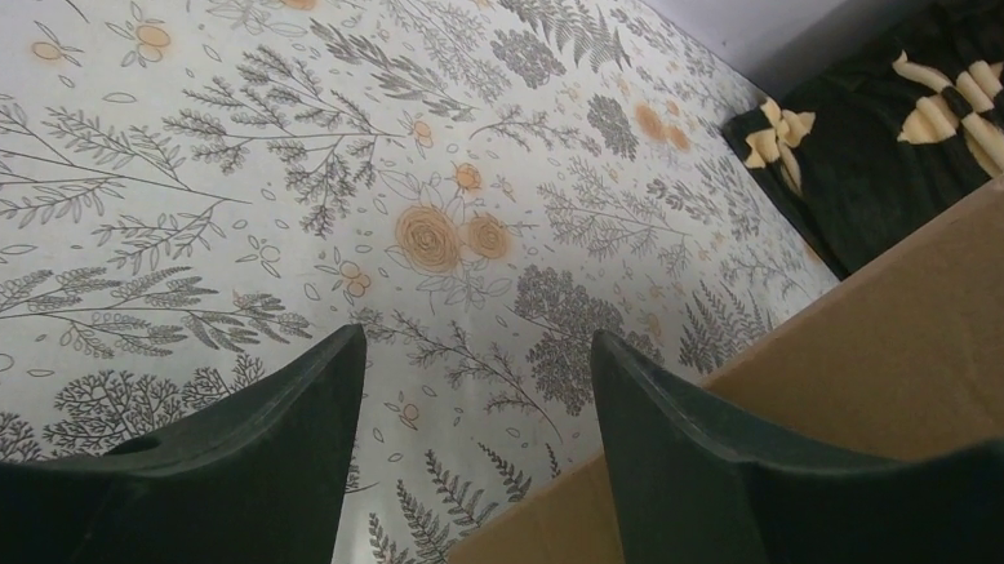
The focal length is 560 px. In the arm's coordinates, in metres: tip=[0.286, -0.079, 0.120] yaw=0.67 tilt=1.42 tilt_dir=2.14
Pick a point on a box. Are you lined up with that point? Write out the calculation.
Box: pixel (891, 372)
Going straight down, the gripper lands at: (329, 423)
Error right in the picture ≈ 0.045 m
Error up in the picture ≈ -0.022 m, after correcting for the viewing angle (in raw pixels, the point is above the landing spot)
Picture right, in the arm's axes = (cos(yaw), sin(yaw)) = (cos(0.67), sin(0.67)) = (0.784, 0.621)
Picture up, in the arm's axes = (-sin(yaw), cos(yaw)) = (-0.621, 0.784)
Move = error right × picture right + error up × picture up = 0.045 × (0.784, 0.621) + (-0.022) × (-0.621, 0.784) = (0.049, 0.011) m
New position = tip + move = (0.286, -0.079) + (0.049, 0.011) = (0.335, -0.068) m
Length of the move = √(0.049² + 0.011²) = 0.050 m
Lined up (within 0.02 m)? 0.050 ≥ 0.02, so no
